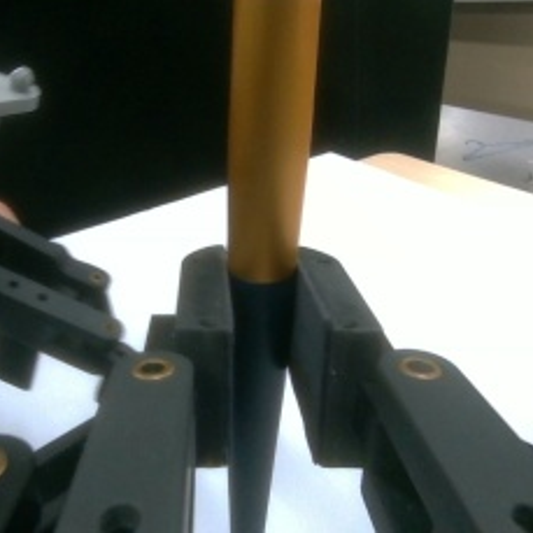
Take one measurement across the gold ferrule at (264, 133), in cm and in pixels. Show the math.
True size ≈ 1.4 cm
Edge pixels: (228, 132), (309, 136)
Size in pixels = √((309 − 228)² + (136 − 132)²) = 81 px
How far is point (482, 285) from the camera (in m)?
0.37
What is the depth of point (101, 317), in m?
0.17
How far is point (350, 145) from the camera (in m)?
1.20
